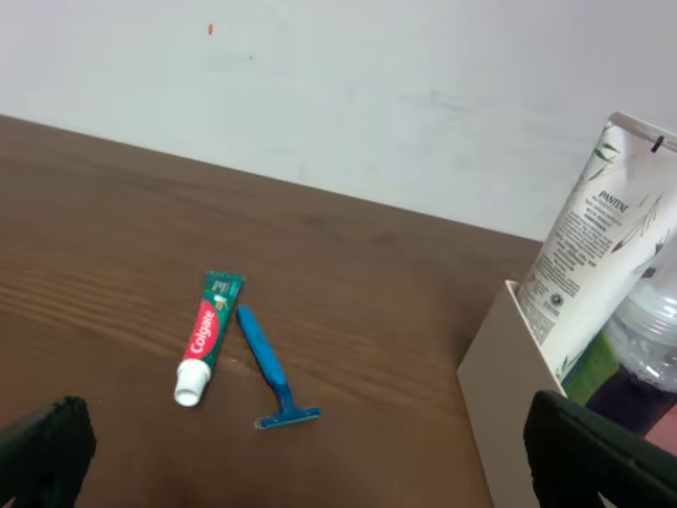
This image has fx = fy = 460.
What's the depth to the spot at [583, 264]?
A) 270 mm
B) 58 mm
C) 125 mm
D) 27 mm
Answer:
A) 270 mm
What's the depth to the spot at [310, 383]?
A) 156 mm
B) 328 mm
Answer:
B) 328 mm
What's the depth to the spot at [429, 95]?
A) 552 mm
B) 310 mm
C) 1753 mm
D) 984 mm
Answer:
A) 552 mm
What's the depth to the spot at [11, 167]?
A) 162 mm
B) 335 mm
C) 233 mm
D) 482 mm
Answer:
D) 482 mm
What's the depth to the spot at [377, 140]?
A) 583 mm
B) 323 mm
Answer:
A) 583 mm
